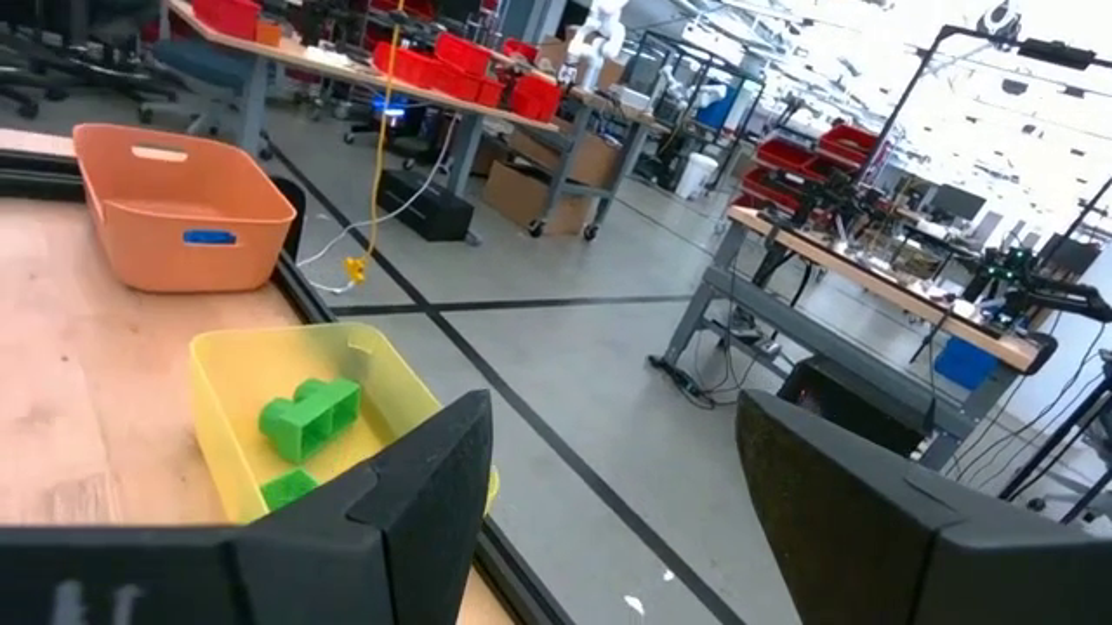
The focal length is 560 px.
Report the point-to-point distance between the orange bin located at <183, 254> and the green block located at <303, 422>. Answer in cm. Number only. 20.7
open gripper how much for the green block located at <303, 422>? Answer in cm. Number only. 4.2
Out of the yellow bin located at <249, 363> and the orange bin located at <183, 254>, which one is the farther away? orange bin
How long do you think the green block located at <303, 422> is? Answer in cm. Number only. 6.5
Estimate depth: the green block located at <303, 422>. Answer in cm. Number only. 35.5
